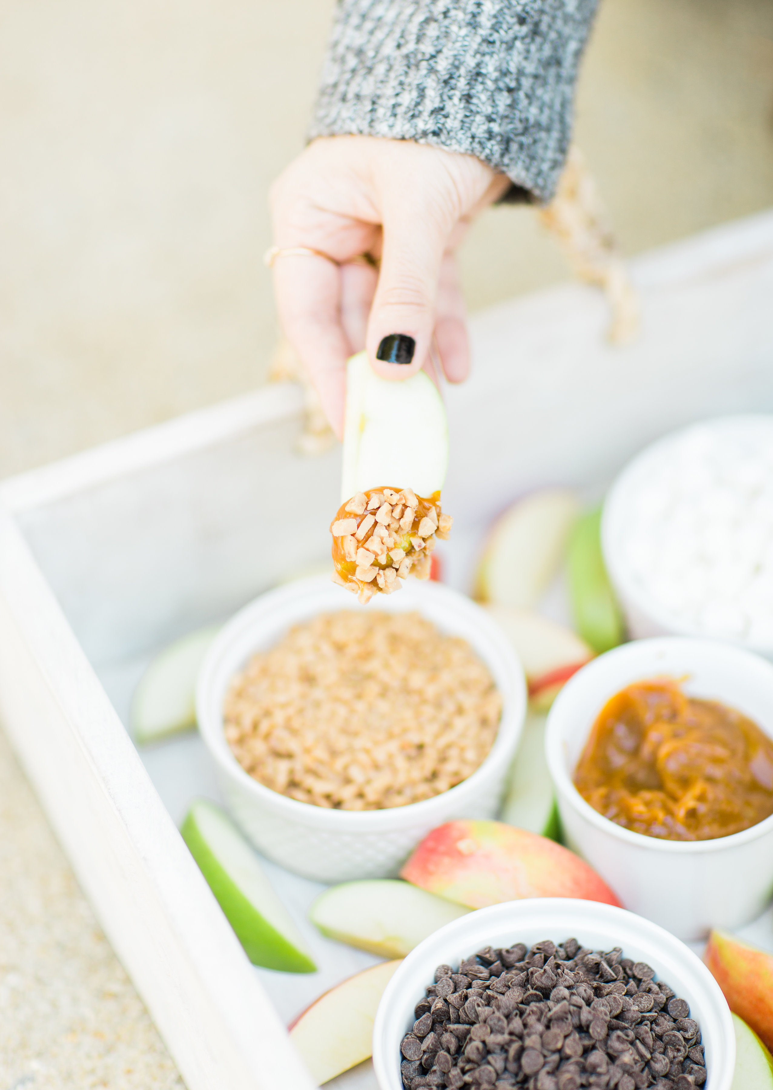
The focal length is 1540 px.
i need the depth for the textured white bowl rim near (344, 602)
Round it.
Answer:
20 inches
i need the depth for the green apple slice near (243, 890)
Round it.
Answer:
17 inches
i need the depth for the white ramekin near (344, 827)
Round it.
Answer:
17 inches
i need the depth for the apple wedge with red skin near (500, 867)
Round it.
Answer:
17 inches
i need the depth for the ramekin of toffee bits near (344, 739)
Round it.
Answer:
18 inches
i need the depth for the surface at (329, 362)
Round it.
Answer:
19 inches
